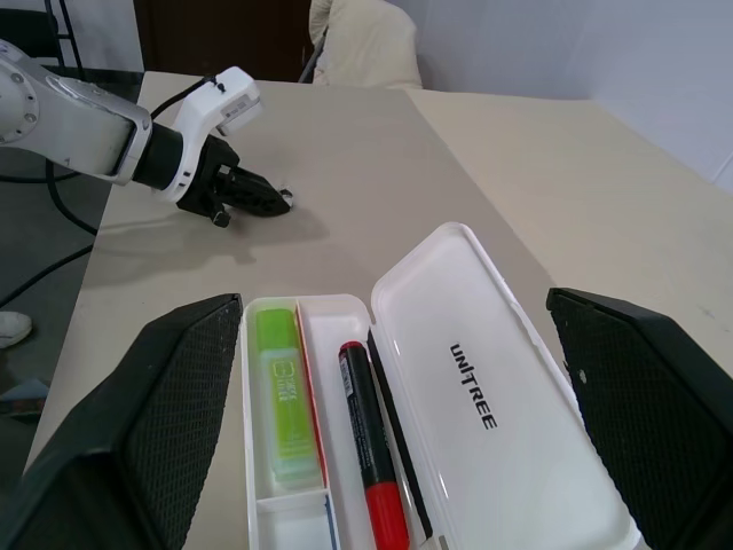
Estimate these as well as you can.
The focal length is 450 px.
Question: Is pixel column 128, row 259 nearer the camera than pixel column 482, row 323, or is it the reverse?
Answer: Pixel column 482, row 323

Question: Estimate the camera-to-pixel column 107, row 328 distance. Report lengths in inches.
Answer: 12.0 in

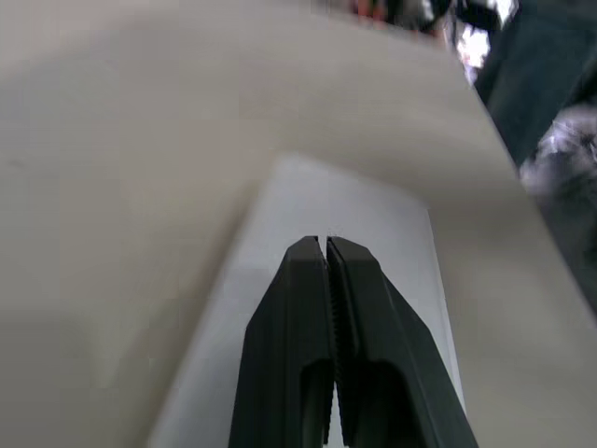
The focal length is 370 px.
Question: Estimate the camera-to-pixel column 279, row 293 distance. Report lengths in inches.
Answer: 2.8 in

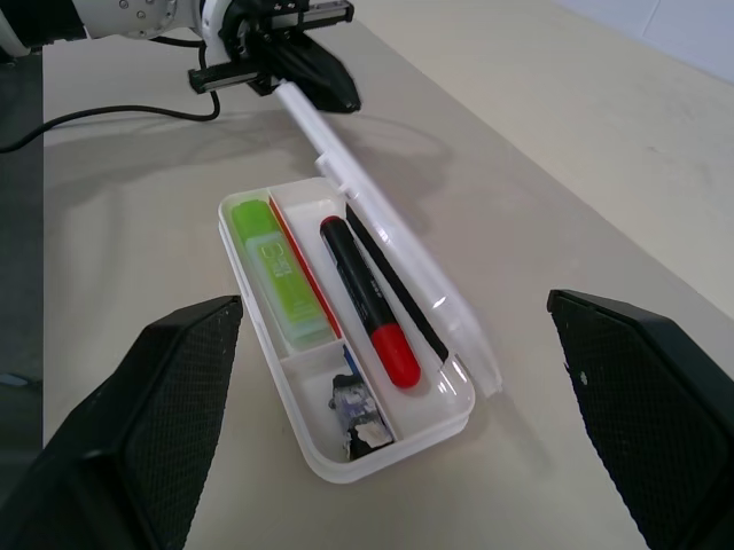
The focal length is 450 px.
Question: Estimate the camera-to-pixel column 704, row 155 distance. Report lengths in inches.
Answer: 17.7 in

